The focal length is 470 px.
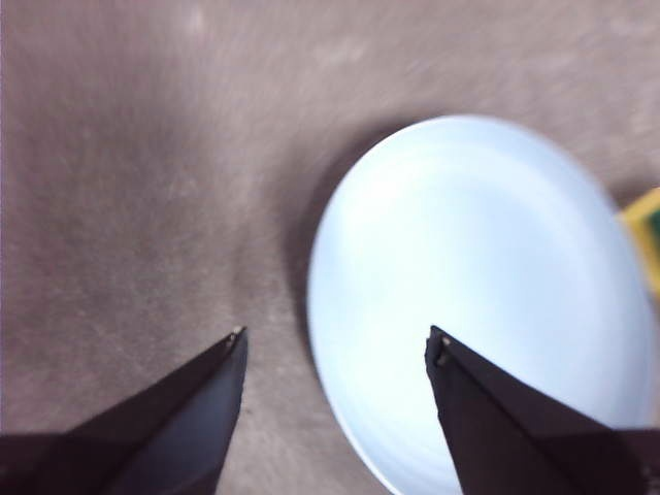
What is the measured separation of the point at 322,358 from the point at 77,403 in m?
0.10

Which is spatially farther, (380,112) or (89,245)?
(380,112)

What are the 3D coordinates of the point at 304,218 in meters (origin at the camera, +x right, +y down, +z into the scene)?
(-0.017, -0.015, 0.238)

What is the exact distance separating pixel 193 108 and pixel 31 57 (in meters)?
0.07

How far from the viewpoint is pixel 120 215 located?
209 mm

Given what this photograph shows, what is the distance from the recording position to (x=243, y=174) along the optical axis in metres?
0.23

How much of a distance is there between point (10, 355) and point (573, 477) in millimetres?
199

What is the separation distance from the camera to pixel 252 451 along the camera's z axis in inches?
8.02

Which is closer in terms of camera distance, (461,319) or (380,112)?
(461,319)

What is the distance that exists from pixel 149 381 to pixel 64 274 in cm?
5.7

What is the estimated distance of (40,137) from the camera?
0.678ft

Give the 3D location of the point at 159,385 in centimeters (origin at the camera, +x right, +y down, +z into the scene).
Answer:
(-3.7, 2.8, 9.6)

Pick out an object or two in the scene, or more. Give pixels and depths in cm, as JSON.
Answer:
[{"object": "plate", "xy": [475, 300], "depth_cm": 25.3}]

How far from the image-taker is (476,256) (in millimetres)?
260

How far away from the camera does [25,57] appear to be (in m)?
0.21

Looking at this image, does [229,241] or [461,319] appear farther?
[461,319]

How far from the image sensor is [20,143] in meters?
0.20

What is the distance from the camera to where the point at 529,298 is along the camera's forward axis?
0.27 m
